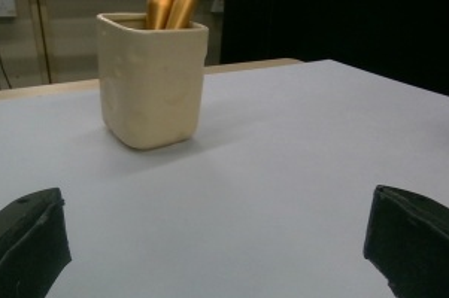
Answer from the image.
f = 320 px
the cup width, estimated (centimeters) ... 9
